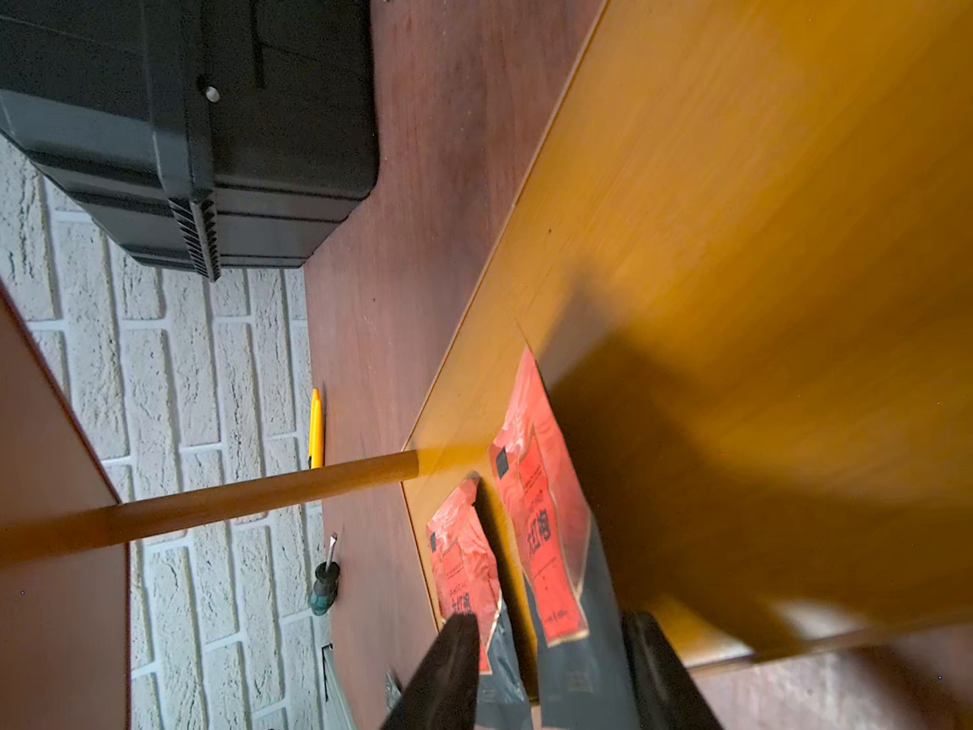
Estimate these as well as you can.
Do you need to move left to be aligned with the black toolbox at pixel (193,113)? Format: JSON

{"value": true}

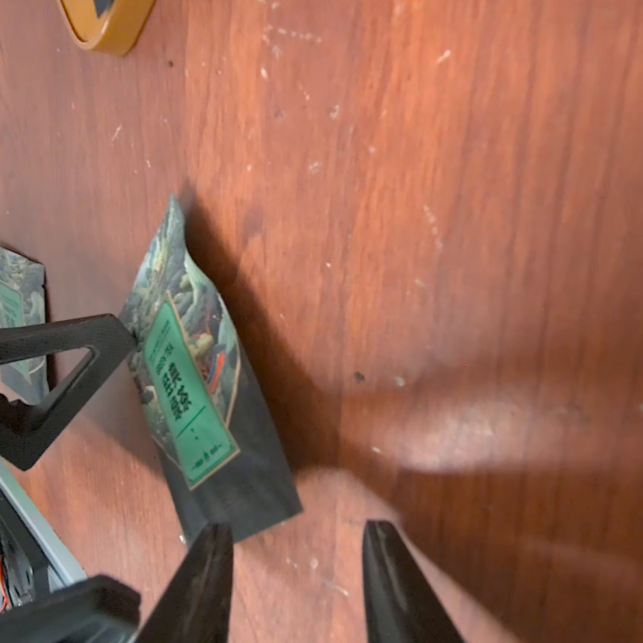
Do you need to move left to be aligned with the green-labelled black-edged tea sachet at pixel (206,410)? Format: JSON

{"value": true}

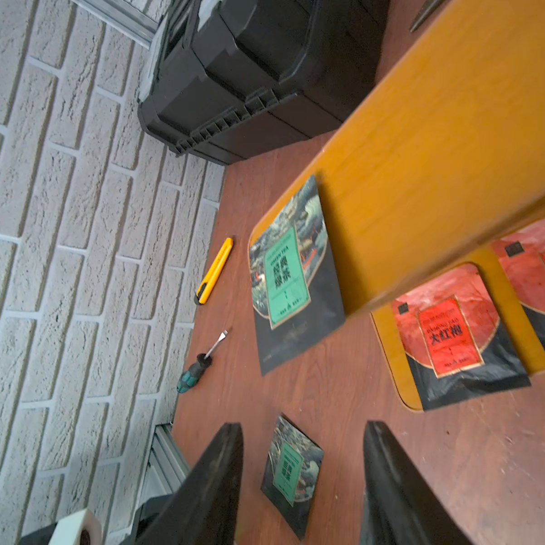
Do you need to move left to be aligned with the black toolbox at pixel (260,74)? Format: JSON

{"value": true}

